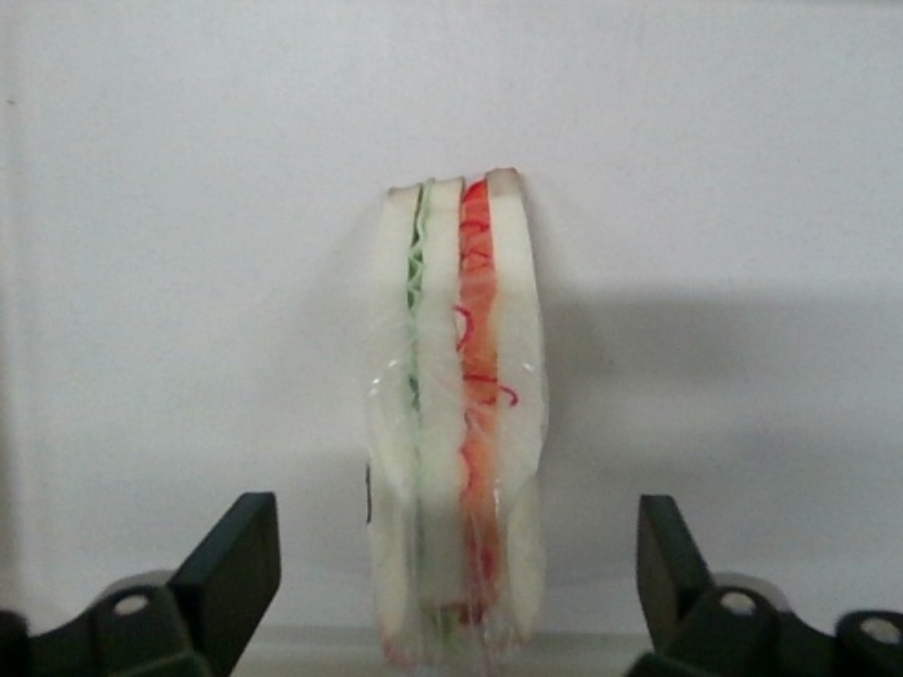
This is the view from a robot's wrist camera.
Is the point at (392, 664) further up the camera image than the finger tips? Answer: No.
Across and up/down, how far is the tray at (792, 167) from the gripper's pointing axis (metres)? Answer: Right 0.109 m, up 0.079 m.
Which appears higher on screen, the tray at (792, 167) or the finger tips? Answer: The tray at (792, 167).
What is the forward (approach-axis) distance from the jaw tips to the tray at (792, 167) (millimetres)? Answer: Approx. 96 mm.
